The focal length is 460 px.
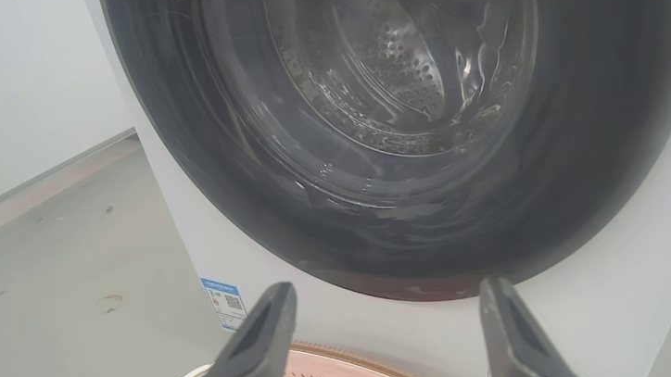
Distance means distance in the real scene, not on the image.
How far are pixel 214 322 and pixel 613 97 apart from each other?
0.661m

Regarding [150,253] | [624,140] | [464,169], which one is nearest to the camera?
[624,140]

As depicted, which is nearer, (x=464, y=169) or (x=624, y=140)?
(x=624, y=140)

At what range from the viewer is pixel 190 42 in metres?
0.420

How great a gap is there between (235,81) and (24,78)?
0.860 metres

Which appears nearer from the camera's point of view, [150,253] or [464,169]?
[464,169]

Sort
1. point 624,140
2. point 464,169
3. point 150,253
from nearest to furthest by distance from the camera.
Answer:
1. point 624,140
2. point 464,169
3. point 150,253

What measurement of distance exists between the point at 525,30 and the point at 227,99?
0.261 m

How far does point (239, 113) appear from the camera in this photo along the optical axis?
44.8 centimetres

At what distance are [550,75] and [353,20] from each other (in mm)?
178

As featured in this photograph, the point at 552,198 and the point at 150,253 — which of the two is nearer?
the point at 552,198

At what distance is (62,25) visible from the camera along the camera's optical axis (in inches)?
43.55

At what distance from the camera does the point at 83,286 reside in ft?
2.843

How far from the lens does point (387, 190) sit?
1.439 feet

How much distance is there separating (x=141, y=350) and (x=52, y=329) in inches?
7.22

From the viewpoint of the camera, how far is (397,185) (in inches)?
17.10

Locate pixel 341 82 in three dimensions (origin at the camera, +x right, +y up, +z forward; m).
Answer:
(0.006, 0.096, 0.441)

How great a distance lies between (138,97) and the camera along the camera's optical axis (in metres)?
0.431

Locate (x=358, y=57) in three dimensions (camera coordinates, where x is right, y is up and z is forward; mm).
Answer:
(21, 115, 427)

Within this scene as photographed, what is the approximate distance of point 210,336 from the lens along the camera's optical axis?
71.8cm

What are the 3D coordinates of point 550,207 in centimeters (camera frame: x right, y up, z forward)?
(16.1, -1.3, 32.9)

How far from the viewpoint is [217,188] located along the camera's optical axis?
1.469ft

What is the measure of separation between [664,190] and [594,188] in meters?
0.065
